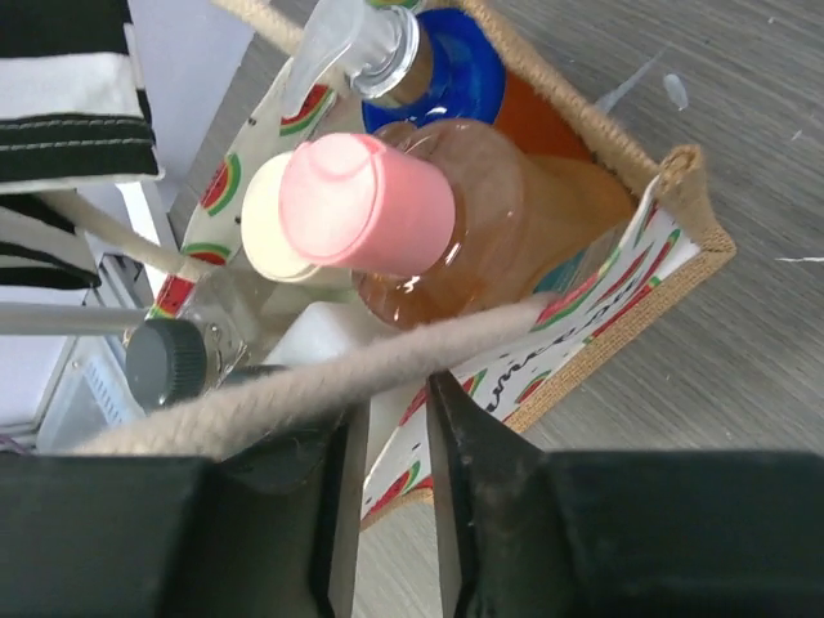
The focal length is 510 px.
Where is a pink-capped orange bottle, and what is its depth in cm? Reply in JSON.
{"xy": [367, 206], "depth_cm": 9.8}
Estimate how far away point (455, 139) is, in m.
0.129
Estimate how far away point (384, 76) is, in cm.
14.9
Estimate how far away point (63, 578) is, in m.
0.029
